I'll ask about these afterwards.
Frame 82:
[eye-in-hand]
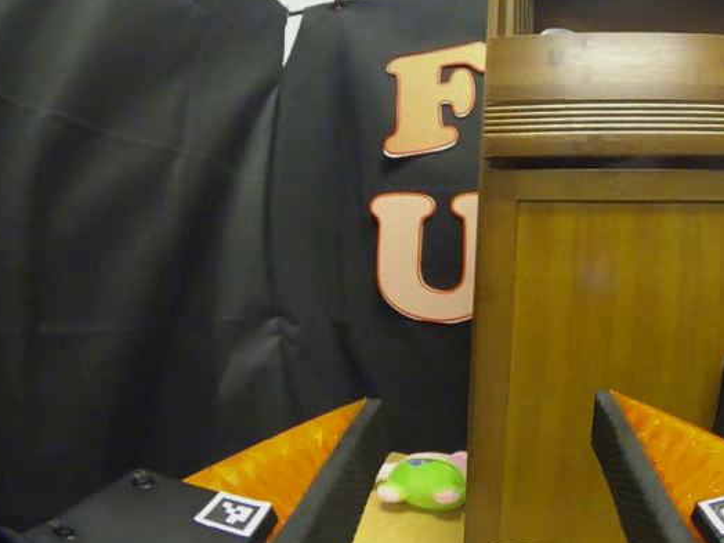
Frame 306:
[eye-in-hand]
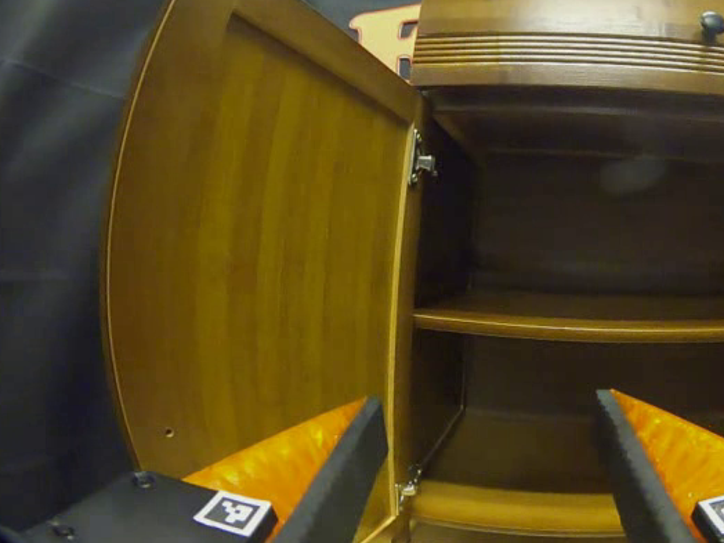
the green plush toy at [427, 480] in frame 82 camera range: 26.9 inches
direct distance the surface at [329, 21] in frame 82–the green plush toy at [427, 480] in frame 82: 53.3 inches
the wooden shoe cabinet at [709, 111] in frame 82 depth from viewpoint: 11.1 inches
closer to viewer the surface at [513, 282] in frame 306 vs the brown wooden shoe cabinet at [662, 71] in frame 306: the brown wooden shoe cabinet at [662, 71] in frame 306
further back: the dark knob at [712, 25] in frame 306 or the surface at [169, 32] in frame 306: the dark knob at [712, 25] in frame 306
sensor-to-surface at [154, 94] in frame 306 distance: 6.3 inches
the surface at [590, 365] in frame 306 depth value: 28.3 inches
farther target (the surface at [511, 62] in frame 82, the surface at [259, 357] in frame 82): the surface at [259, 357] in frame 82
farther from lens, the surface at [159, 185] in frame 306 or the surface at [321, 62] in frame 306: the surface at [321, 62] in frame 306
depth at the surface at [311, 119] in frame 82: 44.6 inches
